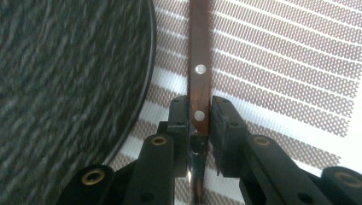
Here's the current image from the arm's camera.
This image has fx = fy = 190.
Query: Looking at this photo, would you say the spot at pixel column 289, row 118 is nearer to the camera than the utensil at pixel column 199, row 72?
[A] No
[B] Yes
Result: [A] No
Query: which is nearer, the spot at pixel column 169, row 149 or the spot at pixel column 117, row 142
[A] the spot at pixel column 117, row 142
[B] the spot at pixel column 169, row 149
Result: [B] the spot at pixel column 169, row 149
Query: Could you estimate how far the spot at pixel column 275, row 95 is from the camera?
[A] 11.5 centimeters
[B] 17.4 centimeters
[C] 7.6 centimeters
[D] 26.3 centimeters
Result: [A] 11.5 centimeters
